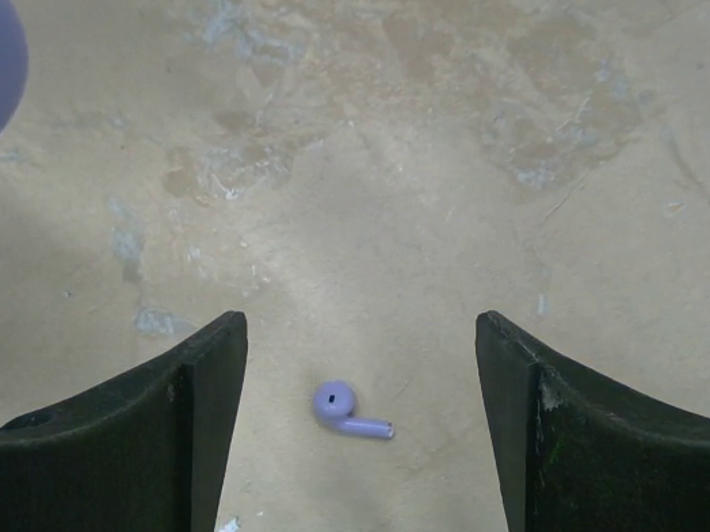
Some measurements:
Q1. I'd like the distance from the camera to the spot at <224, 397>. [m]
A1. The spot at <224, 397> sits about 0.125 meters away.

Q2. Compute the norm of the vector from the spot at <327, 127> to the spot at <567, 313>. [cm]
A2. Estimated: 13.2 centimeters.

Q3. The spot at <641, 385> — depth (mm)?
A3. 208 millimeters or so.

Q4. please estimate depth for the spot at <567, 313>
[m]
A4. It's roughly 0.217 meters from the lens.

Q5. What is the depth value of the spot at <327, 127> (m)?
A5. The depth is 0.242 meters.

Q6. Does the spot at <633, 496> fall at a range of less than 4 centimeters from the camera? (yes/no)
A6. No.

